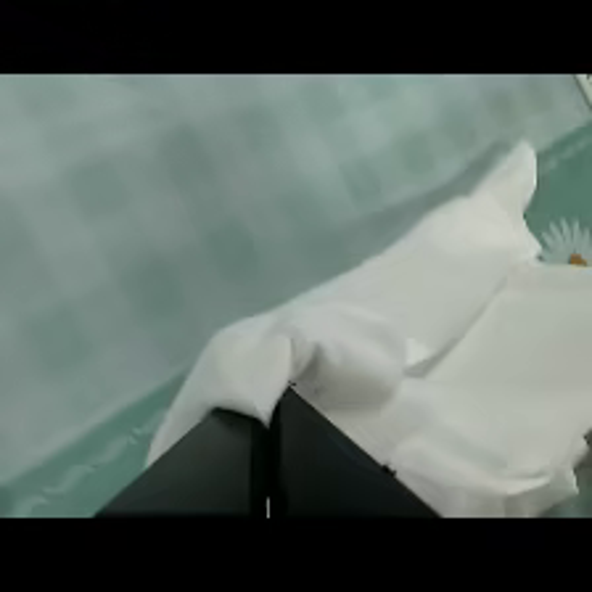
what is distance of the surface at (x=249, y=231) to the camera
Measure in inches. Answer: 20.2in
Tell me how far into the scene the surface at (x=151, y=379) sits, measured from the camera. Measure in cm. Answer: 45.2cm
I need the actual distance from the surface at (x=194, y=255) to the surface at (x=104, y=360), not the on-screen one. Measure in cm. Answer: 10.6cm
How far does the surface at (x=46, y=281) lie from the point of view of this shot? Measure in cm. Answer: 42.9cm
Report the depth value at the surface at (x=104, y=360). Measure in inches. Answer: 17.3in
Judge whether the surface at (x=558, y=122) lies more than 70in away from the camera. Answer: no
